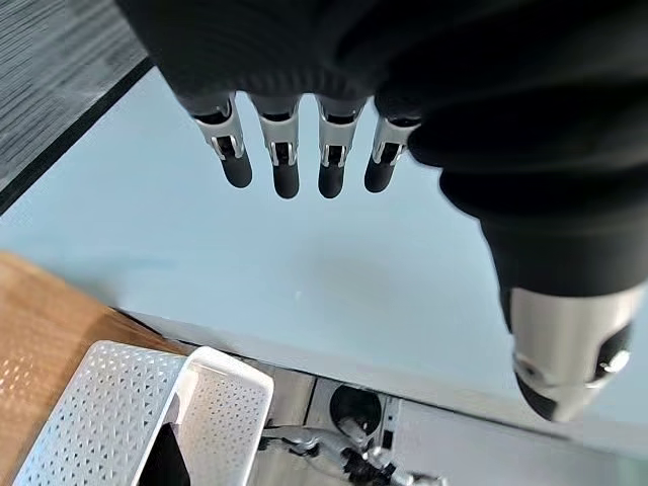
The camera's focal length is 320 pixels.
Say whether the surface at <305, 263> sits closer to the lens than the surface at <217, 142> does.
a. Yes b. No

b

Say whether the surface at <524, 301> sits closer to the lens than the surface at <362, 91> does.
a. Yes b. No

b

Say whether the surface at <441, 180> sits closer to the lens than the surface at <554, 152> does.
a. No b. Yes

a

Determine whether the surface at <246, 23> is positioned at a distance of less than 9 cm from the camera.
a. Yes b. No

a

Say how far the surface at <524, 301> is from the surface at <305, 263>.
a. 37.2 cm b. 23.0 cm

a

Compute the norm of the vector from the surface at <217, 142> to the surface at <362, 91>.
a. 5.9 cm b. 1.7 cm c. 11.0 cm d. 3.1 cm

c

